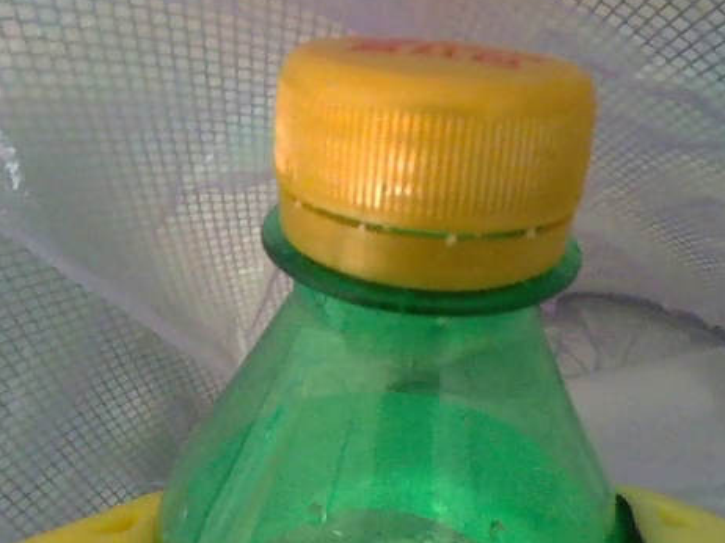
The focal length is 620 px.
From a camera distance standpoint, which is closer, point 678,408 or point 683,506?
point 683,506

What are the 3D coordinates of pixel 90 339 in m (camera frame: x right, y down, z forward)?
(-0.073, 0.018, 0.166)

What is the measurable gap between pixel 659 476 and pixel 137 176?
17.3 cm

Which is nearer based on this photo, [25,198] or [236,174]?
[25,198]

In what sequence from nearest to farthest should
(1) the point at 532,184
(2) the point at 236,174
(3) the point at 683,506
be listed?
(1) the point at 532,184 → (3) the point at 683,506 → (2) the point at 236,174

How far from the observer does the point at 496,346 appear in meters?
0.063

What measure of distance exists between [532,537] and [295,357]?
3.1 centimetres

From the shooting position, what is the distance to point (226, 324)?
0.193 metres

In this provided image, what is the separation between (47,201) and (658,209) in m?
0.159

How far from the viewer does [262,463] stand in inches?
2.52

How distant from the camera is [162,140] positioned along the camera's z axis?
14.4 cm

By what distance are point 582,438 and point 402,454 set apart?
0.025 m

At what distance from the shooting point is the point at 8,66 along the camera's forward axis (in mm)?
119

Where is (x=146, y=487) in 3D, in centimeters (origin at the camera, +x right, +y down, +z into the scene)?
(-6.9, 7.0, 19.7)

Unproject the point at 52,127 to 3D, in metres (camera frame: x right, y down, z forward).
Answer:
(-0.064, -0.030, 0.130)

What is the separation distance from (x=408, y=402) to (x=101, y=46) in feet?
0.329

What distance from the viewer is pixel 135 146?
0.466 feet

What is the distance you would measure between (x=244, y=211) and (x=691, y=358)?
15.6 cm

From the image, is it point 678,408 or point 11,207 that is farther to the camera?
point 678,408

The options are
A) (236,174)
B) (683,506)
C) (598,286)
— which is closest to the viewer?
(683,506)

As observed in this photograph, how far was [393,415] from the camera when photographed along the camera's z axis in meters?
0.061

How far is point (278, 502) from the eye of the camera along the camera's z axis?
0.062 metres

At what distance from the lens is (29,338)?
15.3cm
